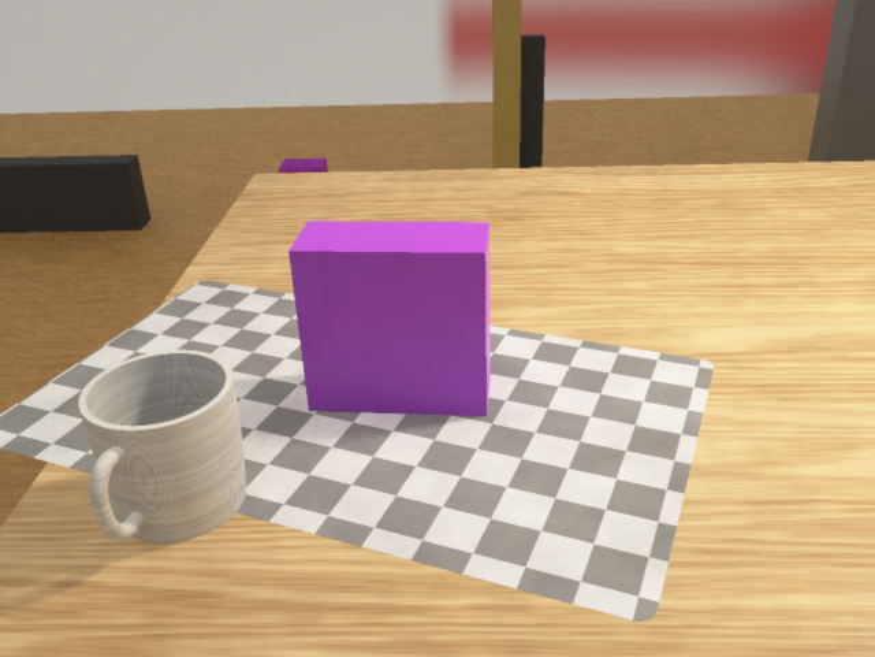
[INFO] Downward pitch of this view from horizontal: 28°
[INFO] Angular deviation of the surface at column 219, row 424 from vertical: 1°
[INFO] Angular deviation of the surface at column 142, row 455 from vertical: 1°
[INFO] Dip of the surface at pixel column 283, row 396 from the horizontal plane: 0°
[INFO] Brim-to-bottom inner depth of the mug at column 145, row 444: 82 mm
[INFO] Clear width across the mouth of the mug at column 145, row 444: 85 mm
